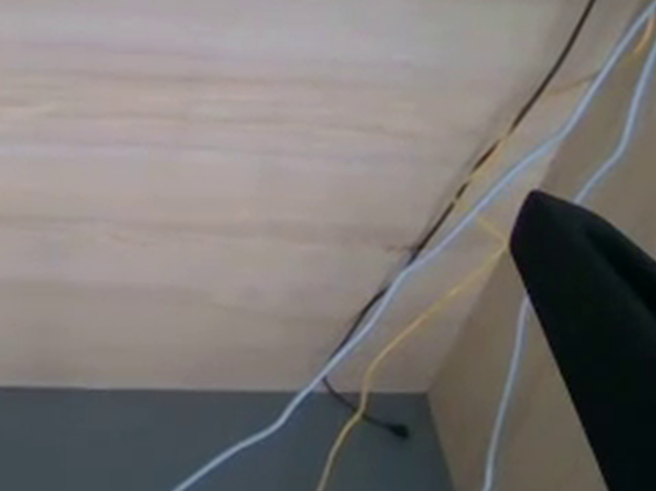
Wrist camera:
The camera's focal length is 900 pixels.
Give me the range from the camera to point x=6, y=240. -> 105.2 cm.
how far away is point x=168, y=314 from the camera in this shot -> 121.2 cm.
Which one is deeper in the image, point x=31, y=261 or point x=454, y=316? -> Point x=454, y=316.
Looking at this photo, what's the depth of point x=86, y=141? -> 97.8 cm.
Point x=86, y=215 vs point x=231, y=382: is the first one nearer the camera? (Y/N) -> Y.
